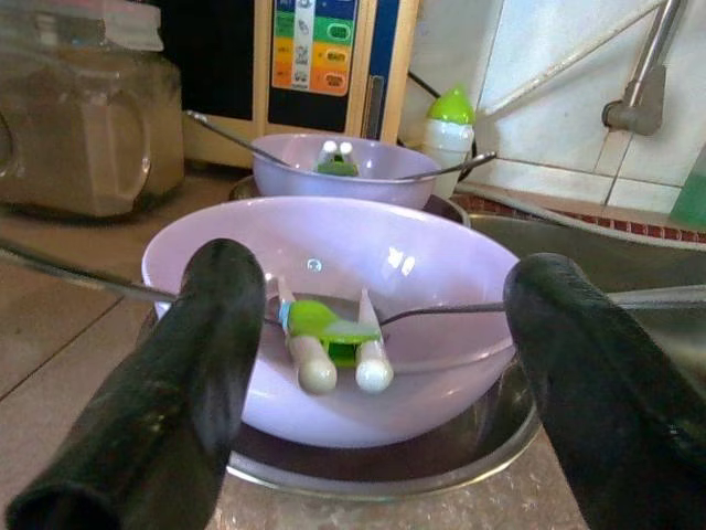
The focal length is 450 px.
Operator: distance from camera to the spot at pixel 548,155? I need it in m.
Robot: 0.546 metres
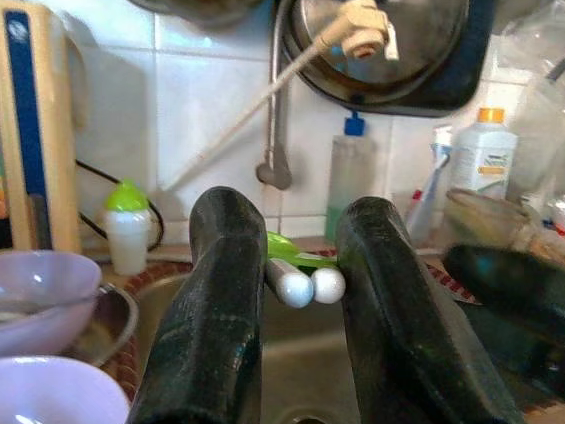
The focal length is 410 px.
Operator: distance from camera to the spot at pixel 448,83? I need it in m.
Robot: 0.623 metres
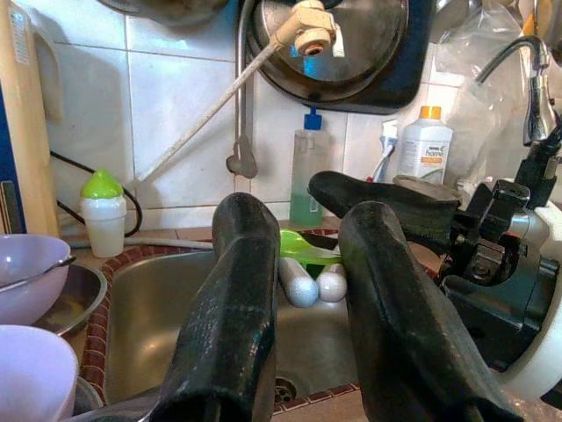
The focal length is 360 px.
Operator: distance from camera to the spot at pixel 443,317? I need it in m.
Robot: 0.060 metres
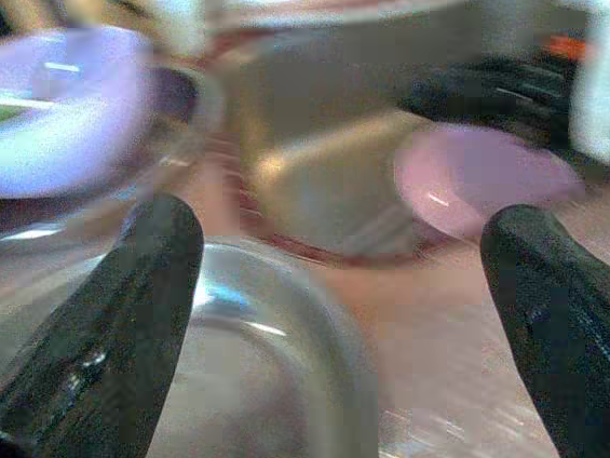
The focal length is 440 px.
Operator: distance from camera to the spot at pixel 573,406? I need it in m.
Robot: 0.071 metres
